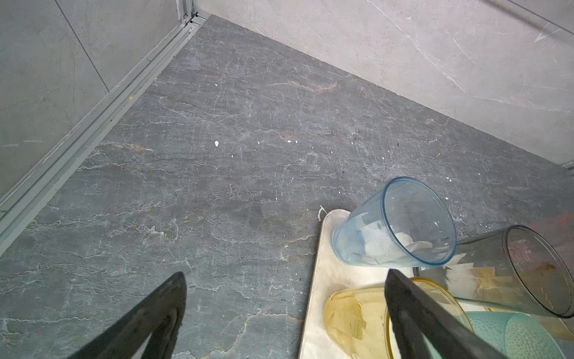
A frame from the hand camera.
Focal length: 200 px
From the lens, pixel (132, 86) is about 0.365 m away.
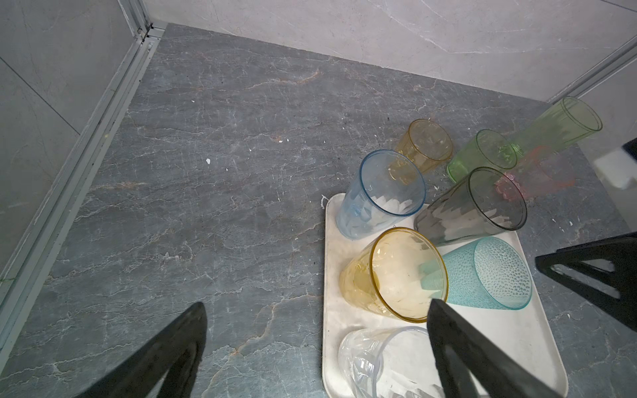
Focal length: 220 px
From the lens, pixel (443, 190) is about 0.462 m away.
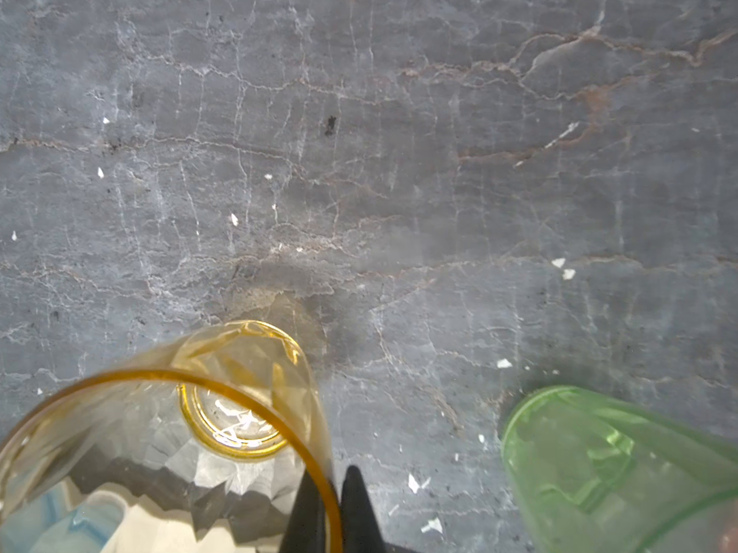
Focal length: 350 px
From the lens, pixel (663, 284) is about 0.186 m away.
